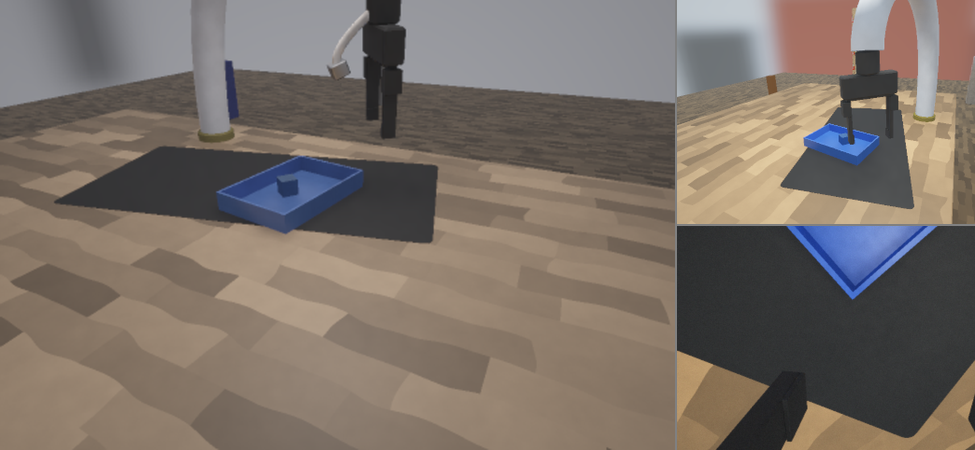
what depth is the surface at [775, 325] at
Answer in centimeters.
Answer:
The depth is 22.1 centimeters.
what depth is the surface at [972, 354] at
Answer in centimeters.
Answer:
The depth is 19.1 centimeters.
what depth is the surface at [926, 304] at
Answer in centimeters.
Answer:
The depth is 18.2 centimeters.
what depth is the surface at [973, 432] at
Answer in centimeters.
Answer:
The depth is 22.8 centimeters.
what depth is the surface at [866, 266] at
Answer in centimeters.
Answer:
The depth is 17.9 centimeters.
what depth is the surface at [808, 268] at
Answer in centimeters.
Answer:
The depth is 19.3 centimeters.
